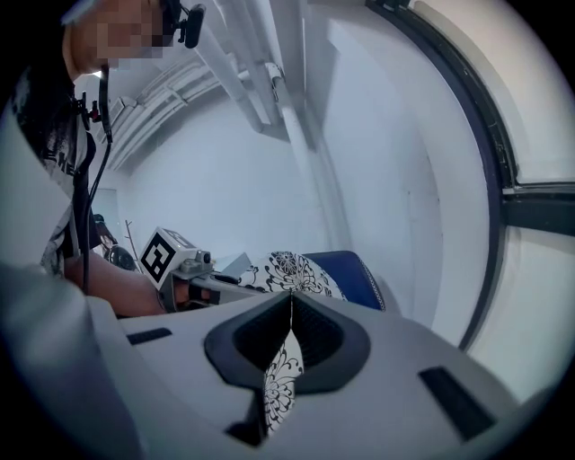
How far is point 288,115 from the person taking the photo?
2.311 feet

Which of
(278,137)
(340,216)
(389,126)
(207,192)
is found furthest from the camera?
(207,192)

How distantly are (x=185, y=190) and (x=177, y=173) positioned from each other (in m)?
0.292

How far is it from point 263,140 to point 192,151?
37.34 inches

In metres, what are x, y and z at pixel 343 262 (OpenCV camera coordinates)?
(0.206, 0.124, 0.471)

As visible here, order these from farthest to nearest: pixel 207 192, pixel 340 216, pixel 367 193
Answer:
1. pixel 207 192
2. pixel 340 216
3. pixel 367 193

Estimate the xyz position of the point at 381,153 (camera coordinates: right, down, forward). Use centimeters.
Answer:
(28.2, -22.8, 33.1)

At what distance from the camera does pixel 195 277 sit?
0.152 m

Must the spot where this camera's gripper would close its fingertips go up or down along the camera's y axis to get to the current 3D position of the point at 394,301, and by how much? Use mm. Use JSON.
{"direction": "down", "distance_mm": 246}

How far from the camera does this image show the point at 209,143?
1.332 meters

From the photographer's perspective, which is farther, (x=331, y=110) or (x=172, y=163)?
(x=172, y=163)

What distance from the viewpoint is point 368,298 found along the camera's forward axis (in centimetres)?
36.7

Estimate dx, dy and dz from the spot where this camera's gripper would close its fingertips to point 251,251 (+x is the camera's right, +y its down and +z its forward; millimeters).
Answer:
(-383, 186, 1322)

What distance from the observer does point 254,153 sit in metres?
1.288

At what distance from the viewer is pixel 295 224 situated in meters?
1.336

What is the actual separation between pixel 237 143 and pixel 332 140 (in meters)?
1.091

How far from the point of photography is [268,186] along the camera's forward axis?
4.323 ft

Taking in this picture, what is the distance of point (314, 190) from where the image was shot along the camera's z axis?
75.0 cm

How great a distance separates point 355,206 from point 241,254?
1.160m

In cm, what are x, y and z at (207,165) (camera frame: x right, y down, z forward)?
(-93.2, -73.5, 136.8)

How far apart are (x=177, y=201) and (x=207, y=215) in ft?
1.770

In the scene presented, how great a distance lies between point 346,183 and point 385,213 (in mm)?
377

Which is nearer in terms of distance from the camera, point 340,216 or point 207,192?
point 340,216

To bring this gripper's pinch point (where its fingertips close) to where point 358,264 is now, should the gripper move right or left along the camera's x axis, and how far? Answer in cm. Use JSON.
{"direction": "right", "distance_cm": 25.5}

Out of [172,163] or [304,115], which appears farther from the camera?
[172,163]

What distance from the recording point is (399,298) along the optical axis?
1.312ft

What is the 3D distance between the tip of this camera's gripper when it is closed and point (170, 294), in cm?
14.6
